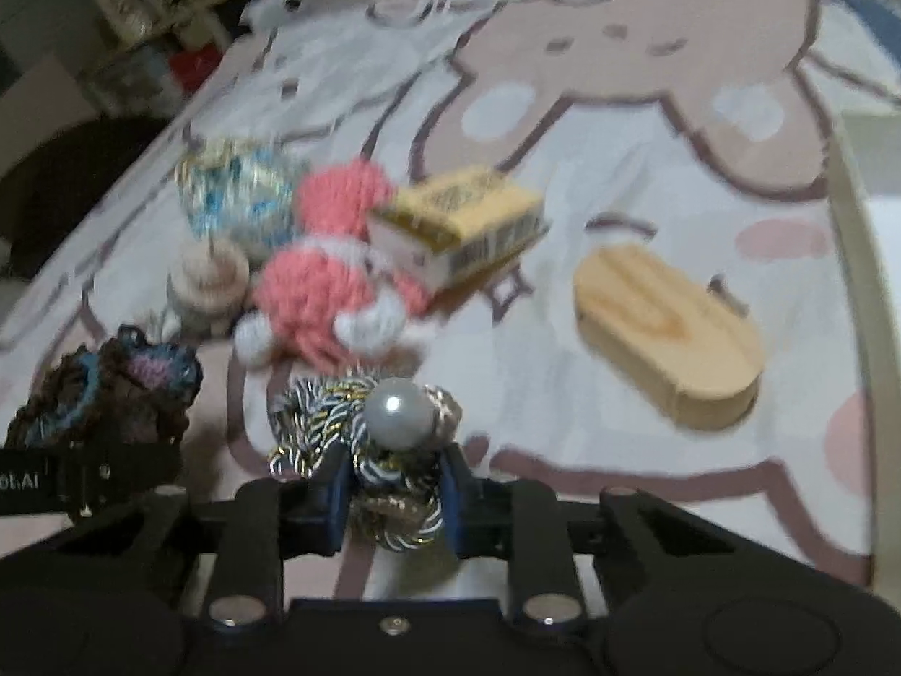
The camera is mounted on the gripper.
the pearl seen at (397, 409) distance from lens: 5 in.
